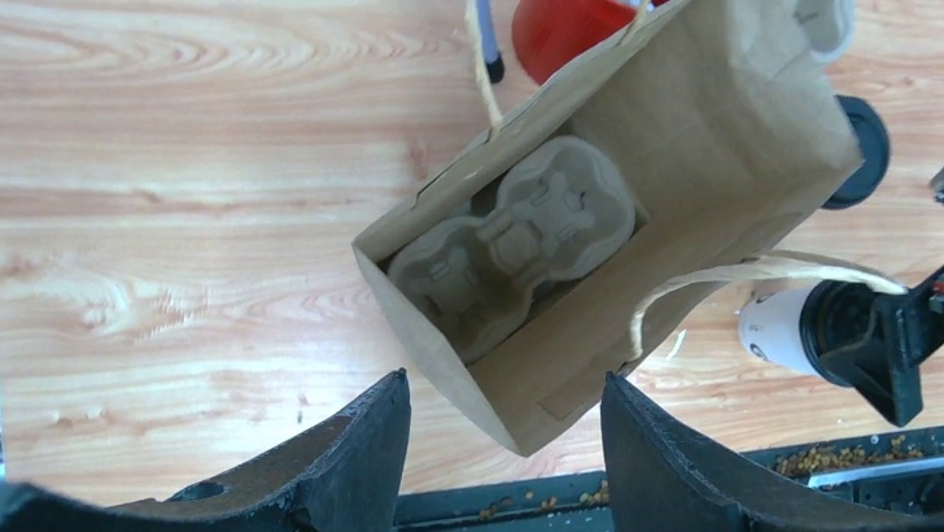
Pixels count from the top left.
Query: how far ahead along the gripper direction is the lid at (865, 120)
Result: about 314 millimeters
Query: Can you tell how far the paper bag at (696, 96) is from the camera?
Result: about 320 millimeters
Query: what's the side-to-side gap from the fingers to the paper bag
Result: 107 millimeters to the right
